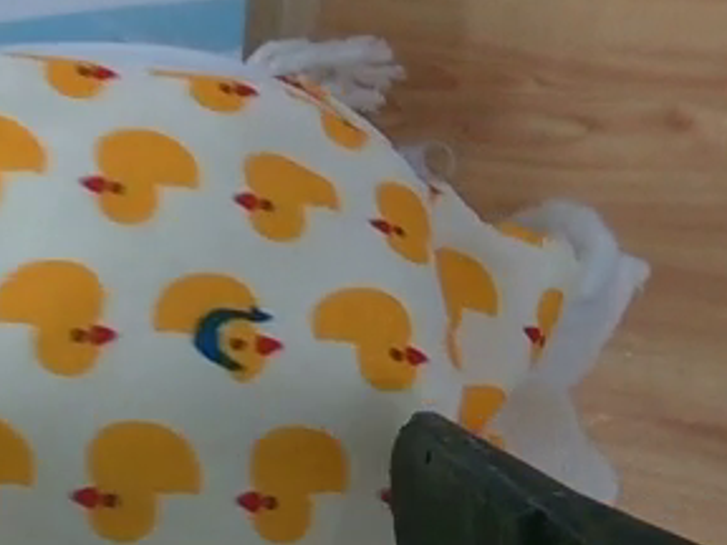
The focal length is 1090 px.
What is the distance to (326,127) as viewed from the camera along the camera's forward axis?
0.574 feet

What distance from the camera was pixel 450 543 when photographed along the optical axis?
0.414 ft

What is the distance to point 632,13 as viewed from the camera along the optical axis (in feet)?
1.443

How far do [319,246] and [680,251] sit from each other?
0.289 m

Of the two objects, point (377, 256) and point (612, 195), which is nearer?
point (377, 256)

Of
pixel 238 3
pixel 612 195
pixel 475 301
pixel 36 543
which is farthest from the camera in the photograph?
pixel 612 195

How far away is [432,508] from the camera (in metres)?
0.133

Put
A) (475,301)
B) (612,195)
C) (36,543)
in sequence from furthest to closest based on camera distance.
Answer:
(612,195), (475,301), (36,543)

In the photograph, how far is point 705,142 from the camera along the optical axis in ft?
1.413

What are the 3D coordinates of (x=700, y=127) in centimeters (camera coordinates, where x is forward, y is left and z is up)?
(43.1, -11.8, 5.2)

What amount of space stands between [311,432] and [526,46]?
0.314 metres

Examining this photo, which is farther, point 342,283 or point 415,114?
point 415,114

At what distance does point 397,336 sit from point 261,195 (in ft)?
0.094

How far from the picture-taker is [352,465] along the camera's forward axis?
0.157 meters

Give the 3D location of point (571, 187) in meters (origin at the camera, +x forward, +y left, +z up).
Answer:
(0.433, -0.074, 0.031)

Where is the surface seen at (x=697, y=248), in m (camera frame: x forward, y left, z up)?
(0.426, -0.116, 0.008)

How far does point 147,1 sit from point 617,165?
18.5cm

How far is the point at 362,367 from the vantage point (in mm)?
159

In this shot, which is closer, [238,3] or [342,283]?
[342,283]

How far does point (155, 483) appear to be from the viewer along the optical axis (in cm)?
15.0

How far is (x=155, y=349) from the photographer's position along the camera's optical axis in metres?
0.151

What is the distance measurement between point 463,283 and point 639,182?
26.5cm
